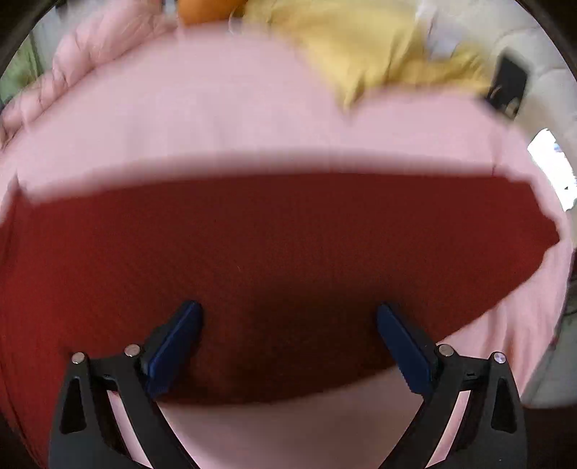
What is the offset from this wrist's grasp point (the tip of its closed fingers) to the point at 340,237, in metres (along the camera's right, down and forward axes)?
(0.033, -0.039, 0.009)

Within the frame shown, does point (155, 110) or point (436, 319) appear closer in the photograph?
point (436, 319)

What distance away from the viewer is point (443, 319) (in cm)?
11.6

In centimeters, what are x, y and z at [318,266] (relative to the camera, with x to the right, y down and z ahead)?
(1.9, 1.5, 13.0)

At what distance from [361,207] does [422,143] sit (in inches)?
5.46

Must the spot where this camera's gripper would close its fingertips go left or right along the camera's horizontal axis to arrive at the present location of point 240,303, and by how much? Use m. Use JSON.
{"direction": "left", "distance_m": 0.027}

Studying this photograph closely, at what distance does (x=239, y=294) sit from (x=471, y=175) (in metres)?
0.259

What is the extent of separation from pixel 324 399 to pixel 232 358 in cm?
5.7

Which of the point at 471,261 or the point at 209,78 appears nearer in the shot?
the point at 471,261

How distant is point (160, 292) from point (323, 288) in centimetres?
9.9

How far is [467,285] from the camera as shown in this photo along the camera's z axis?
0.125 metres

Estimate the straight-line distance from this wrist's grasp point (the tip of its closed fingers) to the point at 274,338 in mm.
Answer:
25

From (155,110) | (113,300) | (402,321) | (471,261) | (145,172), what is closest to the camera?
(402,321)

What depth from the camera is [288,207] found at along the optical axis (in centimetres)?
14.7

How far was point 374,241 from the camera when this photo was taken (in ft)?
0.454

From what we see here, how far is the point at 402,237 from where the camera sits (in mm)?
141

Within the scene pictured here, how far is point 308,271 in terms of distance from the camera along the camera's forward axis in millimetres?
129

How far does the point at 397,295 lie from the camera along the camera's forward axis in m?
0.124

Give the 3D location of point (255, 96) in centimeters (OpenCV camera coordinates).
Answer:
(-4.0, -18.3, 23.6)

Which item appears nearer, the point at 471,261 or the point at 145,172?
the point at 471,261

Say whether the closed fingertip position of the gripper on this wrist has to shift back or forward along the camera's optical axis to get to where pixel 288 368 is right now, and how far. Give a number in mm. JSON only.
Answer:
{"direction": "back", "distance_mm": 24}

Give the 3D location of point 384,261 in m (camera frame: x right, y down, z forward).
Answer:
(0.062, 0.013, 0.133)

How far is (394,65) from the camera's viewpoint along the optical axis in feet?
0.594

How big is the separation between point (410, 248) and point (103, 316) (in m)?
0.219

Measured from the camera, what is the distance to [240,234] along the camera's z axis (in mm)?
138

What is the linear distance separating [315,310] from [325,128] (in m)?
0.180

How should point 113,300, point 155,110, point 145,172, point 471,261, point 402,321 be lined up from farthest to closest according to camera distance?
1. point 155,110
2. point 145,172
3. point 471,261
4. point 113,300
5. point 402,321
